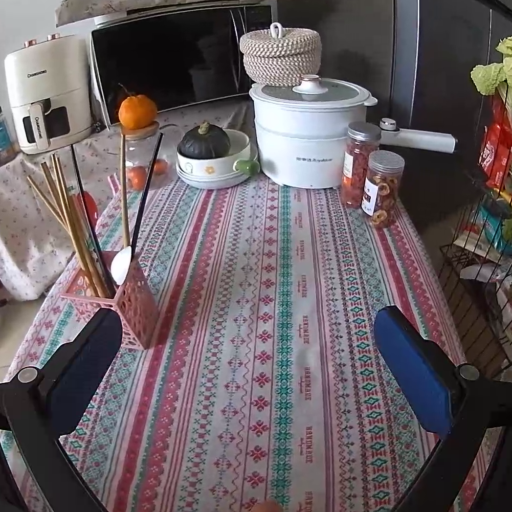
**Looking from the woven basket at pixel (276, 54) in the image, is the dark green squash up or down?**
down

**Is the dark green squash narrow enough to fit between fingers that open to 20 centimeters?**
Yep

**Imagine someone sliding the white pot at pixel (300, 122) over to the dark green squash. Right or left, in the image?**
left

